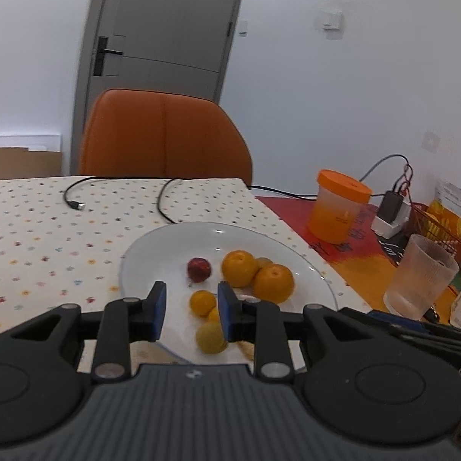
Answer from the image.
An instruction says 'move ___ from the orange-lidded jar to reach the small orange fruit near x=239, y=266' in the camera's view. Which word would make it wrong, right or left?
Right.
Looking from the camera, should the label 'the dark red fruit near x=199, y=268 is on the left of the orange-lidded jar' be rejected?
No.
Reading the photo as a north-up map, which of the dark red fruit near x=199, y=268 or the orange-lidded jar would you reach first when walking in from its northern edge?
The orange-lidded jar.
